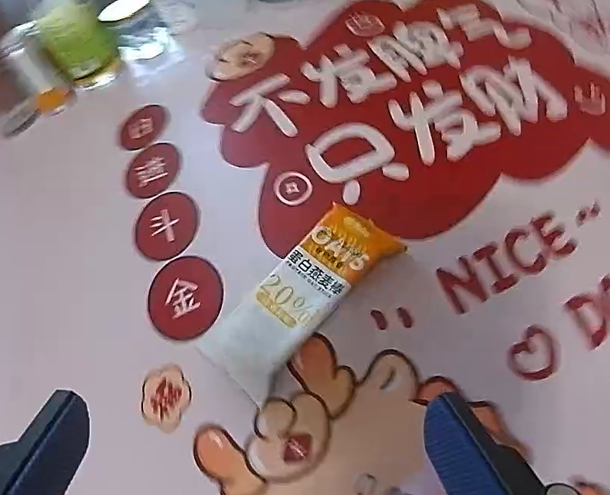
Give me the depth of the orange-and-white oat bar at x=300, y=297. Answer in metres. No need to be exact. Leave out the unit.
0.26
Estimate how far the orange-and-white oat bar at x=300, y=297 lies from the surface at x=186, y=212 in the physical scene. Answer in metres. No need to be exact. Leave out the unit.
0.13
Is the surface at x=186, y=212 at a shallower depth than the surface at x=447, y=388? Reply YES or NO.
NO
